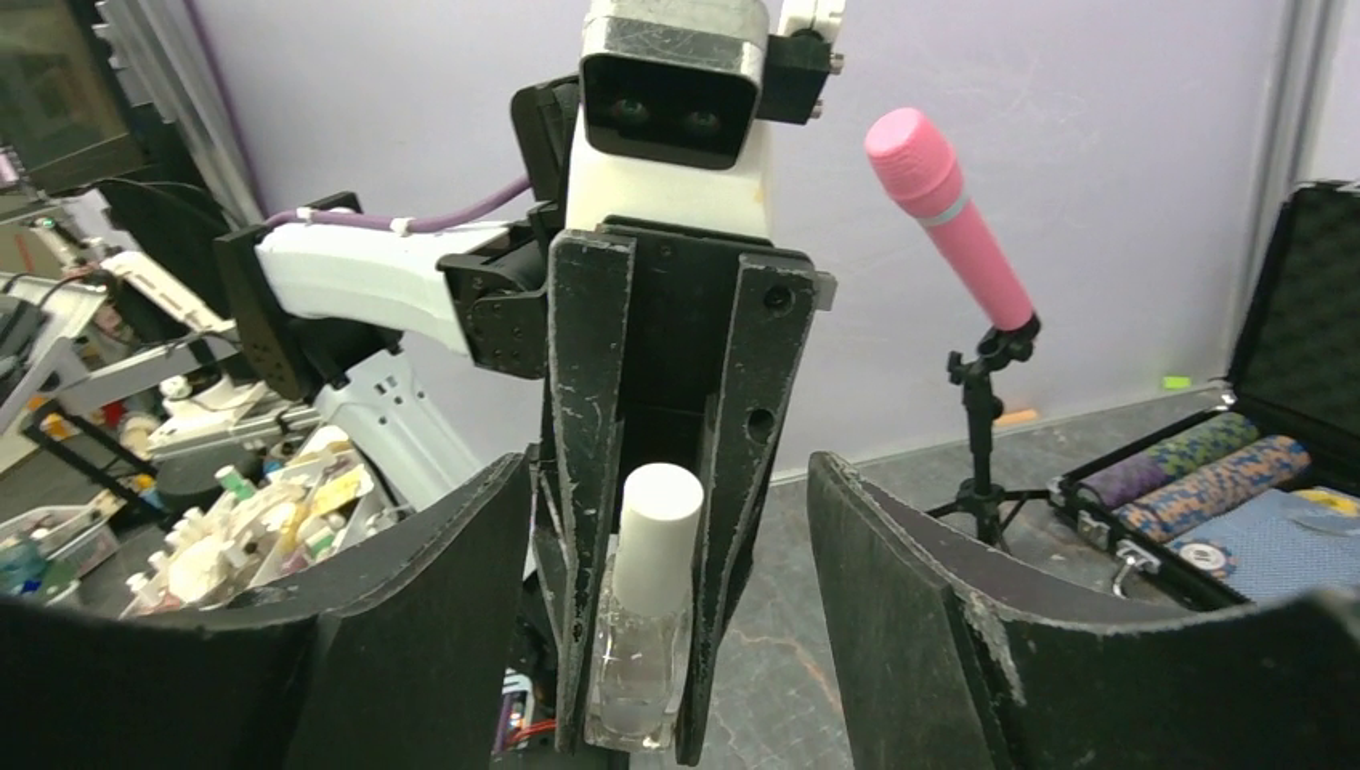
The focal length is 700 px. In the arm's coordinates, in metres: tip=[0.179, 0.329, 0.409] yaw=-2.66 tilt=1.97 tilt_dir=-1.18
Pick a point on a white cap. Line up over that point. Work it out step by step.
White cap: pixel (663, 490)
Spot straight below the gripper: (703, 591)
Gap right in the picture ≈ 0.000 m
Gap up in the picture ≈ -0.013 m (measured parallel to the ground, though from here the point appears above the landing spot)
Picture right, in the arm's axes = (cos(yaw), sin(yaw)) = (cos(-2.66), sin(-2.66)) = (-0.886, -0.463)
Picture up, in the arm's axes = (-sin(yaw), cos(yaw)) = (0.463, -0.886)
Move = gap right × picture right + gap up × picture up = 0.000 × (-0.886, -0.463) + (-0.013) × (0.463, -0.886) = (-0.006, 0.012) m
Target = tip + move = (0.179, 0.329) + (-0.006, 0.012) = (0.173, 0.341) m
Length of the move = √((-0.006)² + 0.012²) = 0.013 m
Lined up before moving (within 0.02 m)? 0.013 < 0.02, so yes
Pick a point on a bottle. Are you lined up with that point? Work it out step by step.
Bottle: pixel (639, 653)
Spot straight below the gripper: (703, 591)
Gap right in the picture ≈ -0.014 m
Gap up in the picture ≈ -0.020 m
Picture right, in the arm's axes = (cos(yaw), sin(yaw)) = (cos(-2.66), sin(-2.66)) = (-0.886, -0.463)
Picture up, in the arm's axes = (-sin(yaw), cos(yaw)) = (0.463, -0.886)
Move = gap right × picture right + gap up × picture up = -0.014 × (-0.886, -0.463) + (-0.020) × (0.463, -0.886) = (0.003, 0.024) m
Target = tip + move = (0.179, 0.329) + (0.003, 0.024) = (0.182, 0.353) m
Length of the move = √(0.003² + 0.024²) = 0.024 m
Lined up (within 0.02 m)? 0.024 ≥ 0.02, so no
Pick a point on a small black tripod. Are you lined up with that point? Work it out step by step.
Small black tripod: pixel (1007, 345)
Spot straight below the gripper: (703, 591)
Gap right in the picture ≈ 0.216 m
Gap up in the picture ≈ 0.347 m
Picture right, in the arm's axes = (cos(yaw), sin(yaw)) = (cos(-2.66), sin(-2.66)) = (-0.886, -0.463)
Picture up, in the arm's axes = (-sin(yaw), cos(yaw)) = (0.463, -0.886)
Move = gap right × picture right + gap up × picture up = 0.216 × (-0.886, -0.463) + 0.347 × (0.463, -0.886) = (-0.031, -0.407) m
Target = tip + move = (0.179, 0.329) + (-0.031, -0.407) = (0.148, -0.078) m
Length of the move = √((-0.031)² + (-0.407)²) = 0.408 m
Lined up (within 0.02 m)? 0.408 ≥ 0.02, so no
